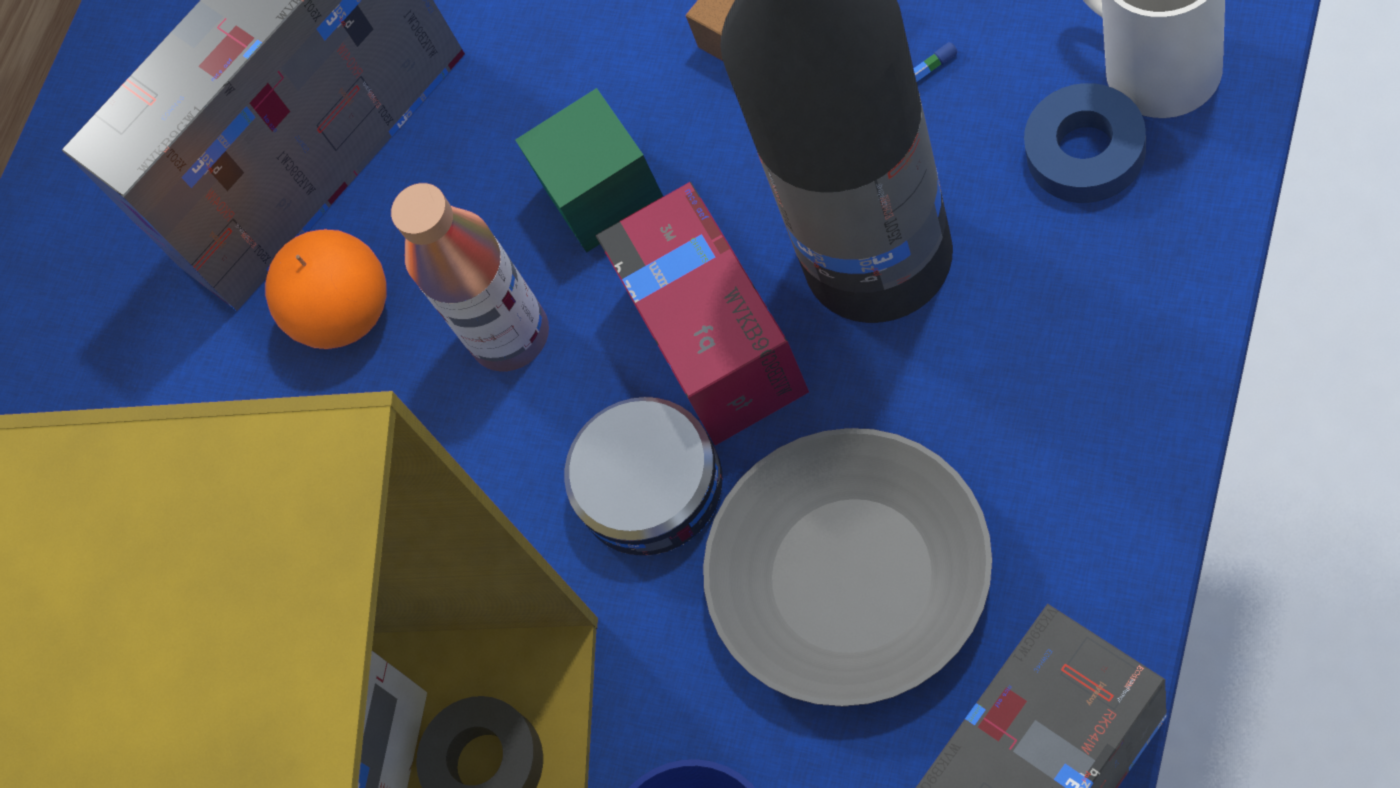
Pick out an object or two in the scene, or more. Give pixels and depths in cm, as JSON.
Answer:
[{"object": "can", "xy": [643, 476], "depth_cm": 108.9}]

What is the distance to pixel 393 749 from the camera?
3.465 ft

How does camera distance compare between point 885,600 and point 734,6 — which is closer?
point 734,6

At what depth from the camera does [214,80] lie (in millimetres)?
1118

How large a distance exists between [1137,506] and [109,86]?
737 millimetres

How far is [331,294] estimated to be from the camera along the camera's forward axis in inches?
45.37

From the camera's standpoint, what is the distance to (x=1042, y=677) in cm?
95.6

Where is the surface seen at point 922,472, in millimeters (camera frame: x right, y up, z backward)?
(121, -43, -1072)

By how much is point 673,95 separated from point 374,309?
229 millimetres

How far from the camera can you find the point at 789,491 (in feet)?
3.582

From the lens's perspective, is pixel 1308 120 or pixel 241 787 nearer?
pixel 241 787

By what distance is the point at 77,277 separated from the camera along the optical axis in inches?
50.05

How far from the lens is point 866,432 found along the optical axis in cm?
108.2

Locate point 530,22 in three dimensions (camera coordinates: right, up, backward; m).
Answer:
(-0.109, 0.239, -1.272)

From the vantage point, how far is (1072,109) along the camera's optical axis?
1.139 metres

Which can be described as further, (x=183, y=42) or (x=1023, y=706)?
(x=183, y=42)

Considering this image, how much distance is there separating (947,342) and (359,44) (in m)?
0.395

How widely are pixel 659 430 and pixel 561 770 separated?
0.193m
